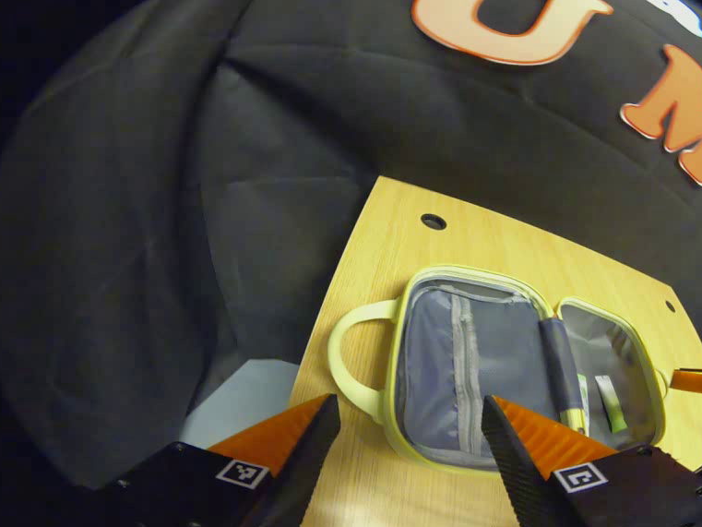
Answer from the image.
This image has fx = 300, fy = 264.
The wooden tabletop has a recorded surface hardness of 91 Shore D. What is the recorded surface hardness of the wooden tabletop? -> 91 Shore D
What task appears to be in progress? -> Handling or packing an open case
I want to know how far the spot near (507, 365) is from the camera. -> 313 millimetres
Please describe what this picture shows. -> A gripper with orange and black fingers is positioned over a light wooden table bearing an open case with yellow-green trim, set against a dark fabric backdrop with large orange letters.
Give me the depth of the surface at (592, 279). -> 560 millimetres
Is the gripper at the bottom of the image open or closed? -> It is open.
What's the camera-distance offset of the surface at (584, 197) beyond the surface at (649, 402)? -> 296 millimetres
